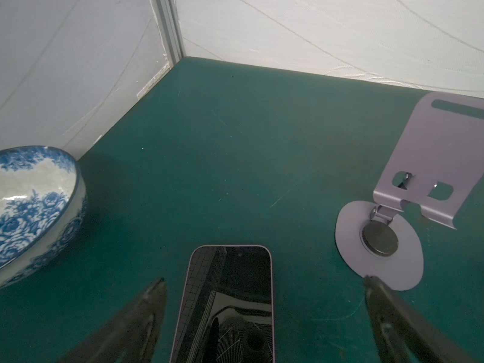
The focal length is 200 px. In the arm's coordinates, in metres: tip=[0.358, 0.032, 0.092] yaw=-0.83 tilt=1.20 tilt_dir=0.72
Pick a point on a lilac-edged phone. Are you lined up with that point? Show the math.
Lilac-edged phone: at (229, 301)
Where the gripper would land if lowered vertically: (261, 320)
Error right in the picture ~ -0.025 m
Error up in the picture ~ 0.011 m
Picture right, in the arm's axes = (cos(yaw), sin(yaw)) = (cos(-0.83), sin(-0.83)) = (0.675, -0.738)
Picture up, in the arm's axes = (-sin(yaw), cos(yaw)) = (0.738, 0.675)
Move = error right * picture right + error up * picture up = -0.025 * (0.675, -0.738) + 0.011 * (0.738, 0.675) = (-0.009, 0.026) m
New position = tip + move = (0.358, 0.032) + (-0.009, 0.026) = (0.349, 0.058) m
Distance to move = sqrt((-0.009)**2 + 0.026**2) = 0.028 m
Lined up (within 0.02 m)? 0.028 >= 0.02, so no
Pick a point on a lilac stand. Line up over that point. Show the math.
Lilac stand: at (417, 188)
Where the gripper would land if lowered vertically: (261, 320)
Error right in the picture ~ 0.119 m
Error up in the picture ~ 0.070 m
Picture right, in the arm's axes = (cos(yaw), sin(yaw)) = (cos(-0.83), sin(-0.83)) = (0.675, -0.738)
Picture up, in the arm's axes = (-sin(yaw), cos(yaw)) = (0.738, 0.675)
Move = error right * picture right + error up * picture up = 0.119 * (0.675, -0.738) + 0.070 * (0.738, 0.675) = (0.132, -0.041) m
New position = tip + move = (0.358, 0.032) + (0.132, -0.041) = (0.490, -0.009) m
Distance to move = sqrt(0.132**2 + (-0.041)**2) = 0.138 m
Lined up before the move (within 0.02 m)? 0.138 >= 0.02, so no
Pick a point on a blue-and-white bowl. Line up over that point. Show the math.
Blue-and-white bowl: at (25, 204)
Where the gripper would land if lowered vertically: (261, 320)
Error right in the picture ~ -0.228 m
Error up in the picture ~ 0.085 m
Picture right, in the arm's axes = (cos(yaw), sin(yaw)) = (cos(-0.83), sin(-0.83)) = (0.675, -0.738)
Picture up, in the arm's axes = (-sin(yaw), cos(yaw)) = (0.738, 0.675)
Move = error right * picture right + error up * picture up = -0.228 * (0.675, -0.738) + 0.085 * (0.738, 0.675) = (-0.091, 0.226) m
New position = tip + move = (0.358, 0.032) + (-0.091, 0.226) = (0.267, 0.258) m
Distance to move = sqrt((-0.091)**2 + 0.226**2) = 0.244 m
Lined up before the move (within 0.02 m)? 0.244 >= 0.02, so no
